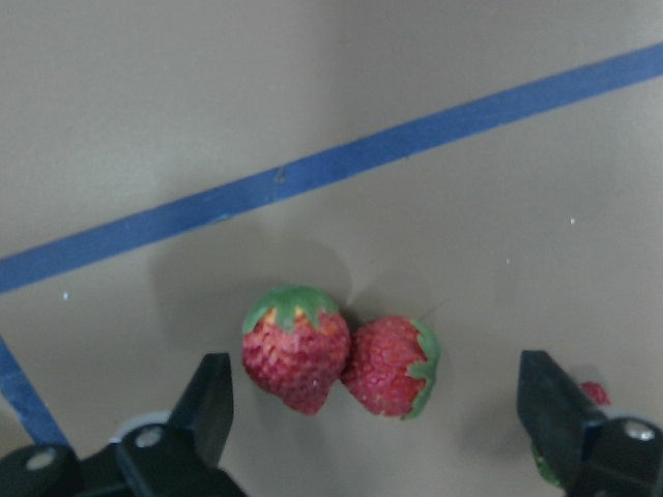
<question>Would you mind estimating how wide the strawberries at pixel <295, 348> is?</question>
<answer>32 millimetres</answer>
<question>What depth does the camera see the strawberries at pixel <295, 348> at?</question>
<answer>134 millimetres</answer>
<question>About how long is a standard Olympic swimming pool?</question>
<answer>An Olympic swimming pool is 50 metres long.</answer>
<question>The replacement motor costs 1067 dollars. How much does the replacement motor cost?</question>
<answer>The replacement motor costs 1067 dollars.</answer>
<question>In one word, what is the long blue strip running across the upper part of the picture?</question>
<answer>Tape</answer>
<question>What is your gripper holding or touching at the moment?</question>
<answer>My gripper doesn't appear to be holding anything.</answer>
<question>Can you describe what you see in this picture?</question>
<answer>Two red strawberries with green tops sit side by side on a plain greyish surface marked with blue tape, with black gripper fingers at the bottom and another red and green item partly hidden behind the right one.</answer>
